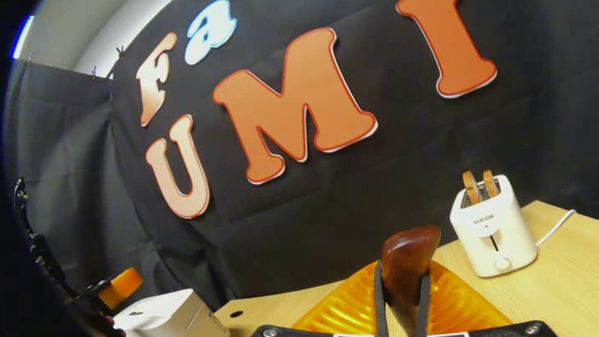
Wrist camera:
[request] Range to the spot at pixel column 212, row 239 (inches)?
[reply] 30.7 inches from the camera.
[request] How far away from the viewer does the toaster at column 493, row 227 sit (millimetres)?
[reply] Estimated at 321 millimetres.
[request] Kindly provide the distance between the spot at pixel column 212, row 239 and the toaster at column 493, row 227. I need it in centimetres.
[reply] Just about 73.8 centimetres.
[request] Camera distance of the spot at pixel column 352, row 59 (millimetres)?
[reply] The spot at pixel column 352, row 59 sits about 540 millimetres away.
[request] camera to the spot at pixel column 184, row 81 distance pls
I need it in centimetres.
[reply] Approximately 75.9 centimetres.
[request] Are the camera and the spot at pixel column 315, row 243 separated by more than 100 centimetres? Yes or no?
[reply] No.
